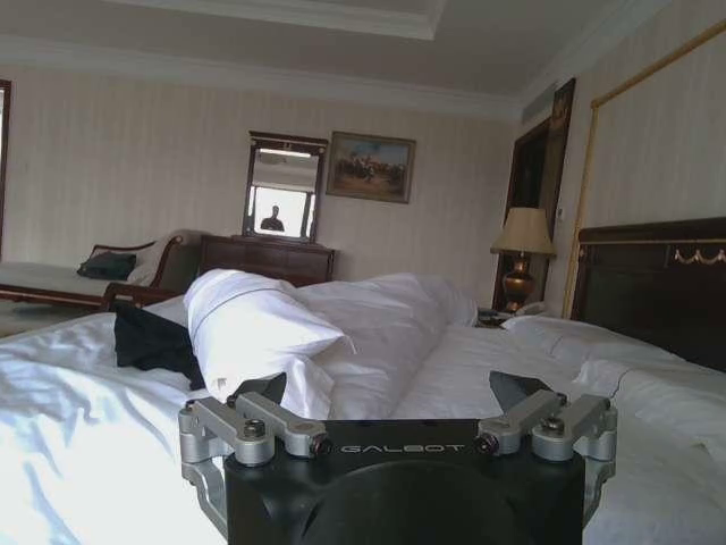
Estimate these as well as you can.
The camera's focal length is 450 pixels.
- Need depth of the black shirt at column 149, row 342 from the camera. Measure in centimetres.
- Approx. 104.4 centimetres.
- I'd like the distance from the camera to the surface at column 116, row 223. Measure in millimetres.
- Approx. 4279 millimetres.
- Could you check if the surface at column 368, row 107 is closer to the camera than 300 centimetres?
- No.
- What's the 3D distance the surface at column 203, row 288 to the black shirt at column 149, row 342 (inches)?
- Approx. 6.9 inches.
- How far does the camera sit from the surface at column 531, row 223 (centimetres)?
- Approx. 291.4 centimetres.
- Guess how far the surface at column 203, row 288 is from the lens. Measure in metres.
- Approx. 1.062 metres.
